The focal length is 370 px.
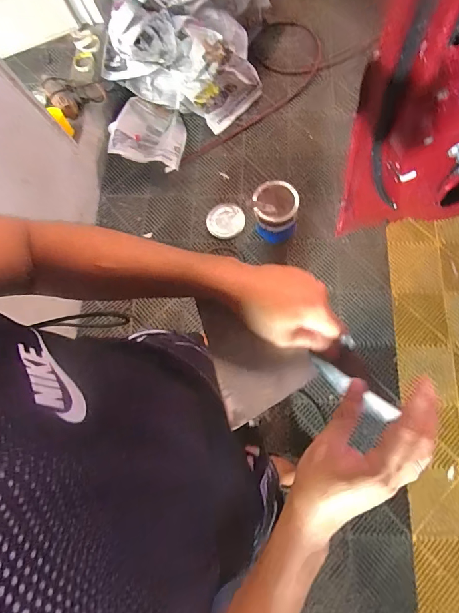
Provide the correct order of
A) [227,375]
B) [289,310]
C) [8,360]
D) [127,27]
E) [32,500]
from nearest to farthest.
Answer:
[32,500], [8,360], [289,310], [227,375], [127,27]

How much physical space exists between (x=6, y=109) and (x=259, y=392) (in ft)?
3.338

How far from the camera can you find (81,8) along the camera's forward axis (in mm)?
1295

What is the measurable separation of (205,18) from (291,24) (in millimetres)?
496

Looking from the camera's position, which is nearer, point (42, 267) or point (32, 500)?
point (32, 500)

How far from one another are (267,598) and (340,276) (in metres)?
1.177

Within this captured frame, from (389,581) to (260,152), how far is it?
1.541 meters

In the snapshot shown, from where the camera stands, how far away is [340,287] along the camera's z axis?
1383 mm

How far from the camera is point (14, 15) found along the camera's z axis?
48.07 inches

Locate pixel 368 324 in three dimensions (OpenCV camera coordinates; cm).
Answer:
(52.4, 5.1, 135.1)

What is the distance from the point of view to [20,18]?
4.035ft

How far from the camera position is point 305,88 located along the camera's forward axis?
4.785 feet

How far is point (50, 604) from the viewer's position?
0.236 meters

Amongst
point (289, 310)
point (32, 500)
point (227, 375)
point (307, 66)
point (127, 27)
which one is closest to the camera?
point (32, 500)

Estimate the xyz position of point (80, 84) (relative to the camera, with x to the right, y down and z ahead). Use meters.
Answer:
(-0.542, -0.841, 1.351)

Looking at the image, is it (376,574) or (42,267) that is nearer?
(42,267)

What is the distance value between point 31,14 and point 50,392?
151.8cm

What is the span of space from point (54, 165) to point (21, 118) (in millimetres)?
174

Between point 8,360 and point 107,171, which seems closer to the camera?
point 8,360

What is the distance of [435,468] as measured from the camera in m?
1.212

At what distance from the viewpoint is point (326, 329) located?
36.8 centimetres

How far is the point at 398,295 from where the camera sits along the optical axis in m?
1.328

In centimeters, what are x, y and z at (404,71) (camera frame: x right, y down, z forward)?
(25.4, -34.2, 47.0)
